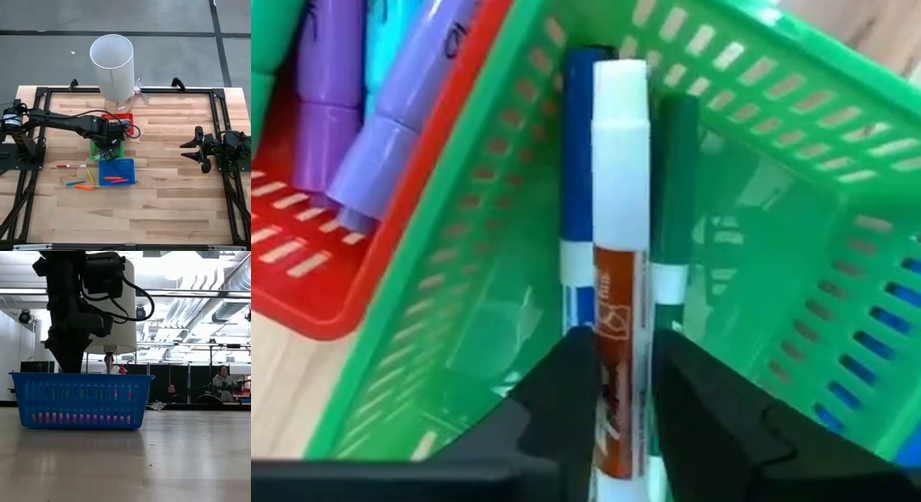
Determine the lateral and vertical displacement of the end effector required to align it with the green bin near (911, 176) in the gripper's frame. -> 0.066 meters to the right, then 0.032 meters up
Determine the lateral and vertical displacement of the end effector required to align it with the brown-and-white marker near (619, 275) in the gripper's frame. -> 0.004 meters to the left, then 0.021 meters up
